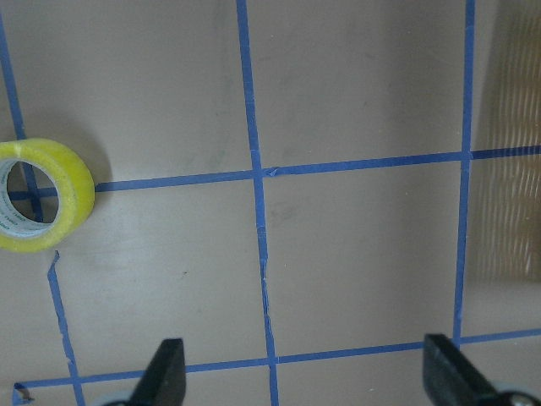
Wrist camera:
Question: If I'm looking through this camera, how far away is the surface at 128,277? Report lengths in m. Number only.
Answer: 0.460

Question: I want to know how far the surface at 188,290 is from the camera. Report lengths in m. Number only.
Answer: 0.468

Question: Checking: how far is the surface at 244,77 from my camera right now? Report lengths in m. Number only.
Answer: 0.411

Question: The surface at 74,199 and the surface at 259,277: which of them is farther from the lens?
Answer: surface at 259,277

